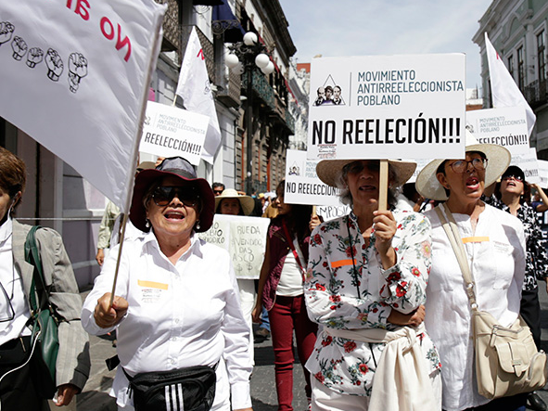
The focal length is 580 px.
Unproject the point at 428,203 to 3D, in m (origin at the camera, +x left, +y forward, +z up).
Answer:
(-1.57, 5.77, 0.02)

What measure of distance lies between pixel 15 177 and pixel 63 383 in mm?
934

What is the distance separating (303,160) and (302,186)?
0.31m

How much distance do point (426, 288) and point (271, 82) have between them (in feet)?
91.8

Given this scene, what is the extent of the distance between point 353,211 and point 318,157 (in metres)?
0.31

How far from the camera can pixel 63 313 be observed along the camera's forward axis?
108 inches

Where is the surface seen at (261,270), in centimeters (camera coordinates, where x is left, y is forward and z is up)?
(9, 480, -53)

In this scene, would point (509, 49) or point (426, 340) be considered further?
point (509, 49)

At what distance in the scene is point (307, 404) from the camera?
513 cm

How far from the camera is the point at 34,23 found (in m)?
2.15

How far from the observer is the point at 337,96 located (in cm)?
268

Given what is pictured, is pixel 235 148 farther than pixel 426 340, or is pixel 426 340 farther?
pixel 235 148

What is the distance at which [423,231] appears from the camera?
98.8 inches

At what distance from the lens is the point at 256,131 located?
27410 millimetres

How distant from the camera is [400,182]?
282cm

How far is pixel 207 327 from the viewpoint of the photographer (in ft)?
8.40

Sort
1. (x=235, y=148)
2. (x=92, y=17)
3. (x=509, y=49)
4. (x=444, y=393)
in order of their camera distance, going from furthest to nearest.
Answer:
(x=509, y=49)
(x=235, y=148)
(x=444, y=393)
(x=92, y=17)

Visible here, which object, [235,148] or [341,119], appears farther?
[235,148]

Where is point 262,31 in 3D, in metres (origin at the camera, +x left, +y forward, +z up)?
(0.48, 29.24, 8.56)

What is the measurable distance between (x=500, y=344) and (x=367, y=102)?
123cm

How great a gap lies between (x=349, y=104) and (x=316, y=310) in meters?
0.94

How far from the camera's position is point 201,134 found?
5629 mm

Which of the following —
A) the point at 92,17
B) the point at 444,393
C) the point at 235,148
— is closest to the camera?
the point at 92,17
